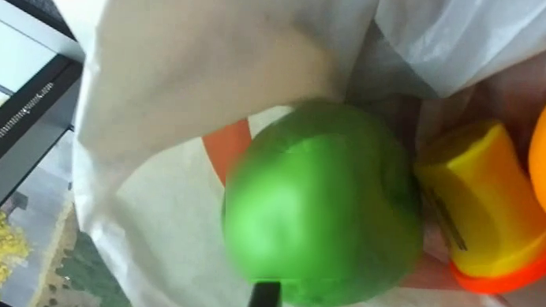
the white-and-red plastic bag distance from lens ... 17.3cm.
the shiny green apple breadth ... 7.1cm.
